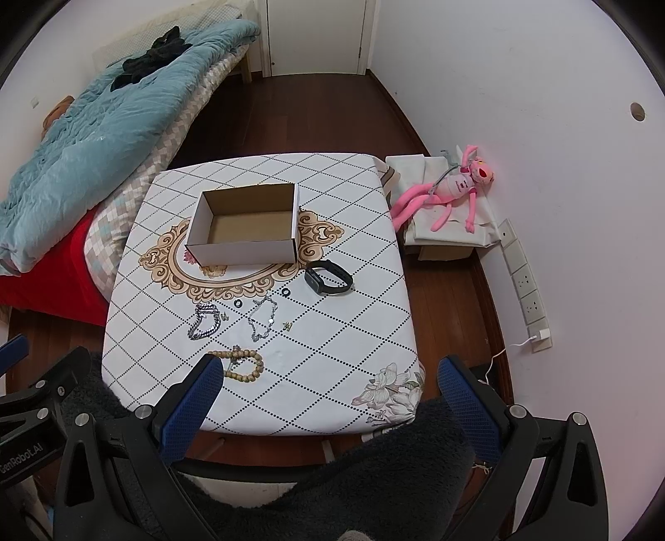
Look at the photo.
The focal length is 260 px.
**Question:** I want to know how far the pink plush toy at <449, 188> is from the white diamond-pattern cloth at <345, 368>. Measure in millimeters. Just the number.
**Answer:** 744

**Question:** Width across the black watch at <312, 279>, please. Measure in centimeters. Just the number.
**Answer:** 7.3

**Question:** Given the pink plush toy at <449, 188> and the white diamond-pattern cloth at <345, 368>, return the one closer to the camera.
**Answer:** white diamond-pattern cloth

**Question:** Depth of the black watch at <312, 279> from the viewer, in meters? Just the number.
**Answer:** 0.384

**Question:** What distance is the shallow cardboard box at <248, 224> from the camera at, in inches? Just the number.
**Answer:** 17.8

